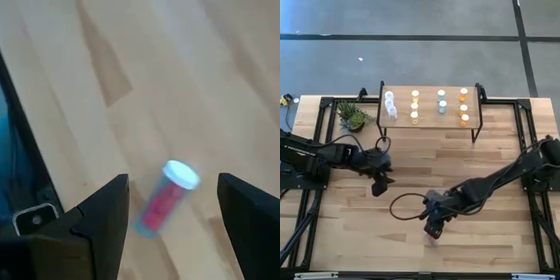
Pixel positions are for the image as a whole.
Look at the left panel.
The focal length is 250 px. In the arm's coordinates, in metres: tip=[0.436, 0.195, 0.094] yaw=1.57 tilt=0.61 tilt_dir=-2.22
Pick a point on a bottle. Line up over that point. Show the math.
Bottle: pixel (164, 200)
Going straight down, the gripper lands at: (227, 164)
Error right in the picture ≈ -0.045 m
Error up in the picture ≈ -0.029 m
Picture right, in the arm's axes = (cos(yaw), sin(yaw)) = (cos(1.57), sin(1.57)) = (0.001, 1.000)
Picture up, in the arm's axes = (-sin(yaw), cos(yaw)) = (-1.000, 0.001)
Move = error right × picture right + error up × picture up = -0.045 × (0.001, 1.000) + (-0.029) × (-1.000, 0.001) = (0.029, -0.045) m
New position = tip + move = (0.436, 0.195) + (0.029, -0.045) = (0.465, 0.150) m
Length of the move = √(0.029² + (-0.045)²) = 0.054 m
Lined up to begin with (within 0.02 m)? 0.054 ≥ 0.02, so no
